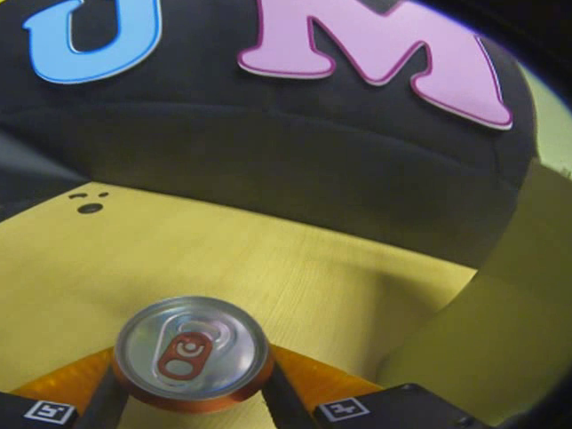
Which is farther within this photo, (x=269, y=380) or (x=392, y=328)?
(x=392, y=328)

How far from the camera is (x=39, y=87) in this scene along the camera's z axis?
11.19 inches

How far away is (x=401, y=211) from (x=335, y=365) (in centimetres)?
33.6

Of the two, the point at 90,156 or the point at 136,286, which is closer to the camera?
the point at 136,286

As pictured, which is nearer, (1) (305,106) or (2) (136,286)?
(2) (136,286)

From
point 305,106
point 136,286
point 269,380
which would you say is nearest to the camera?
point 269,380

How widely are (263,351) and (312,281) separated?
0.268 m

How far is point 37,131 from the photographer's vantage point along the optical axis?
366mm

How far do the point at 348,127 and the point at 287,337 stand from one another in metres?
0.325

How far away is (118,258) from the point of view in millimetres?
319

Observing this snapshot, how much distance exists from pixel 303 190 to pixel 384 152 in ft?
0.567

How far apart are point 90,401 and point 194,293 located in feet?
0.825

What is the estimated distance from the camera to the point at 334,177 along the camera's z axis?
0.439 meters

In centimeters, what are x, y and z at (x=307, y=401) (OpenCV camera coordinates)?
(1.6, 7.7, 7.9)

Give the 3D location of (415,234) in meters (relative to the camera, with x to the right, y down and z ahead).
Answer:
(0.284, 0.028, 0.510)

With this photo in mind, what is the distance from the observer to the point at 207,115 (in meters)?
0.396

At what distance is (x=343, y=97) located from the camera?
1.088 ft

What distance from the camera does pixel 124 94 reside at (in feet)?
1.217

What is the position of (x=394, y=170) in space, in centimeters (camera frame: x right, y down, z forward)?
(18.6, -8.8, 40.0)

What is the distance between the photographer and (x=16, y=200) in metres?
0.434

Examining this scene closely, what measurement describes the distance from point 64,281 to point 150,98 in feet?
1.192

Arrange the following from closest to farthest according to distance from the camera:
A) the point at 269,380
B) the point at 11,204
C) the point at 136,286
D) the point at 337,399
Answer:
1. the point at 337,399
2. the point at 269,380
3. the point at 136,286
4. the point at 11,204

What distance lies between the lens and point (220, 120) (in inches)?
15.66
